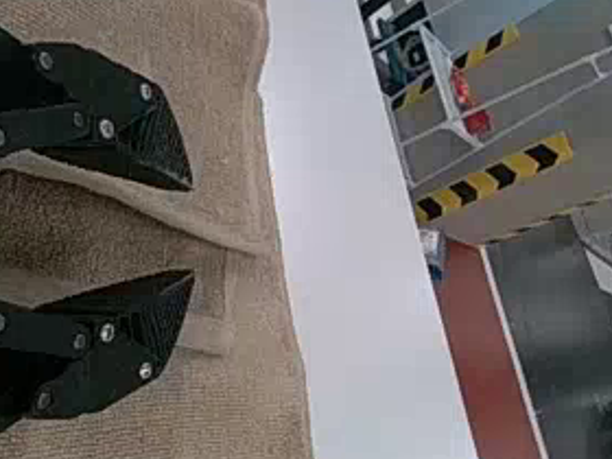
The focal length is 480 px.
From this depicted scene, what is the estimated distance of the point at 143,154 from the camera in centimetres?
17.4

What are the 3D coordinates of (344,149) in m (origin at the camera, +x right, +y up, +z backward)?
(0.036, 0.074, -0.438)

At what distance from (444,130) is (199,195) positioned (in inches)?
84.67

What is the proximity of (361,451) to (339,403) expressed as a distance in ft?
0.112

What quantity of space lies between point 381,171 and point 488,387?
2.277 m

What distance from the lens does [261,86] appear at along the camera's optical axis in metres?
0.385

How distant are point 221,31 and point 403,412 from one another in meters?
0.296

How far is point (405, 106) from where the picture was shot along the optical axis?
8.075 feet

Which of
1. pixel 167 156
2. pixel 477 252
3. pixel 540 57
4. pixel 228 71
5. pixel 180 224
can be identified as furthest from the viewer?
pixel 477 252

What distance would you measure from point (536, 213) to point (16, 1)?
260.0 centimetres

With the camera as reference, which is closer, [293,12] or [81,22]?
[81,22]

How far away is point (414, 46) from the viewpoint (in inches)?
98.17

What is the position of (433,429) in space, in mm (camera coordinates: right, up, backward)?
(103, -160, -370)

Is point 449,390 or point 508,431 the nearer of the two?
point 449,390

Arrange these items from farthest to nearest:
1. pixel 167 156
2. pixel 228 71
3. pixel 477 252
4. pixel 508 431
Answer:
pixel 477 252, pixel 508 431, pixel 228 71, pixel 167 156

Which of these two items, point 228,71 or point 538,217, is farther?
point 538,217

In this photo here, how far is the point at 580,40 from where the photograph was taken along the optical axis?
1.871 meters

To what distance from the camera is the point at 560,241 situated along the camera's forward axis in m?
4.952

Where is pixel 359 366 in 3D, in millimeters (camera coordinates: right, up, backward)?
(39, -98, -338)

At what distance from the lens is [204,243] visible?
0.260m

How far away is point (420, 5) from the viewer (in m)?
2.511

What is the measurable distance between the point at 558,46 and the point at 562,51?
0.098 feet

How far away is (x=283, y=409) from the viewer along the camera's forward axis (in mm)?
256
